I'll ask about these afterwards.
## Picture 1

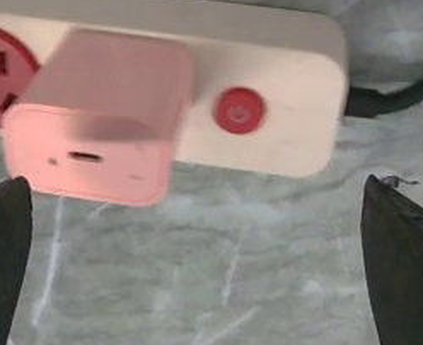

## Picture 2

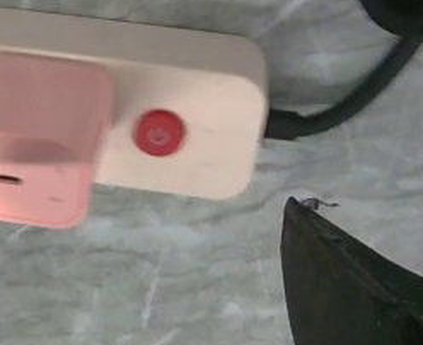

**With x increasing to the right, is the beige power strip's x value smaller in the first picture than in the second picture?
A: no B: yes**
A

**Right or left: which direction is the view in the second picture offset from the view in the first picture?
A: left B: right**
B

